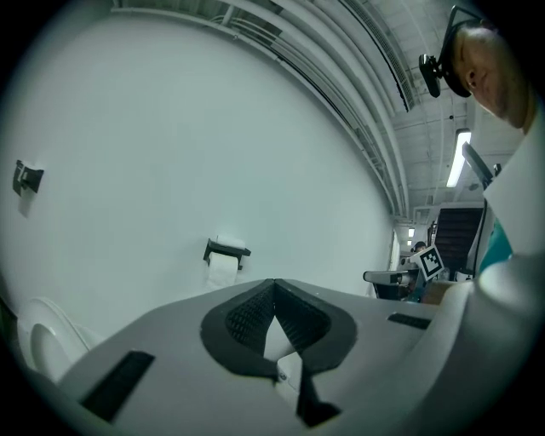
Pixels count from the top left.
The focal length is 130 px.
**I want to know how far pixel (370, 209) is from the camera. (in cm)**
roughly 173.7 cm

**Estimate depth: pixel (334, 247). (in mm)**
roughly 1067 mm

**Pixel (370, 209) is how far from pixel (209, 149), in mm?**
roughly 2189 mm

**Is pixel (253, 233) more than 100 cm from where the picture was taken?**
no

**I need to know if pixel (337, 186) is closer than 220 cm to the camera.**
yes

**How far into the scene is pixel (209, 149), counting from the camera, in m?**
roughly 0.504 m

